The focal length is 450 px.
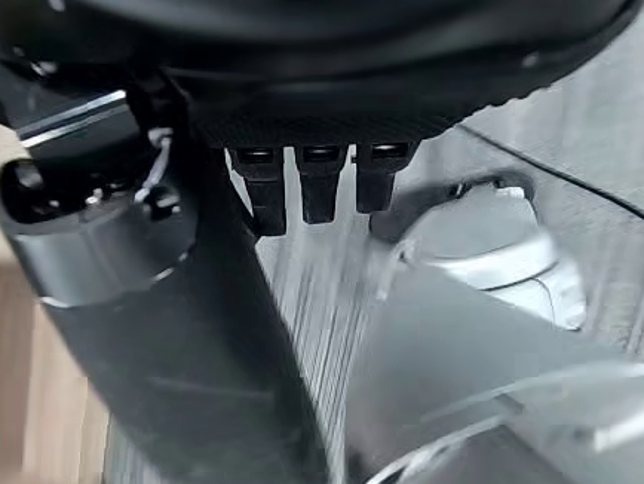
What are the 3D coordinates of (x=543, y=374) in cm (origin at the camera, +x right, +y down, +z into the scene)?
(6.7, 4.1, 14.2)

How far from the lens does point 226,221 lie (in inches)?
2.85

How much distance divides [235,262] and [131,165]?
2.3 centimetres

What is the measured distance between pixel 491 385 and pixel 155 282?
118mm

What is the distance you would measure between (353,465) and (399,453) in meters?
0.015

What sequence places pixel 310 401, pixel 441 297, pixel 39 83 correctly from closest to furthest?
pixel 39 83 → pixel 310 401 → pixel 441 297

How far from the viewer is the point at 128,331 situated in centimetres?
6.6

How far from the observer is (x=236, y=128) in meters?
0.066

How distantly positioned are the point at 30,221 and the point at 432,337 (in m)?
0.158

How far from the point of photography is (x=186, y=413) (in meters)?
0.078

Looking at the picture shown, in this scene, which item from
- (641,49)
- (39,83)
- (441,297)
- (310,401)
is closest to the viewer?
(39,83)

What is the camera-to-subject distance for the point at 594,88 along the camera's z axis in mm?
519

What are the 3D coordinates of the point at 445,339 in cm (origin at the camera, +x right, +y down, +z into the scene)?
(4.8, 3.9, 18.0)

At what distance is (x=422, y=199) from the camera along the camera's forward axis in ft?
1.874

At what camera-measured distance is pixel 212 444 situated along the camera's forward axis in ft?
0.278

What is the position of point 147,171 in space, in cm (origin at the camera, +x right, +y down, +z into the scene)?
(-2.4, -1.0, 6.0)

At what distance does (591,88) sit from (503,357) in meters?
0.470

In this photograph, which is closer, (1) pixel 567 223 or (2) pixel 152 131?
(2) pixel 152 131

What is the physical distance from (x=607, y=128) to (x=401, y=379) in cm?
47.9

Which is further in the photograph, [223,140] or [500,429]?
[500,429]

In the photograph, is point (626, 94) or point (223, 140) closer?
point (223, 140)

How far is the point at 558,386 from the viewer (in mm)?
137

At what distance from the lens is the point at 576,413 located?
0.421ft
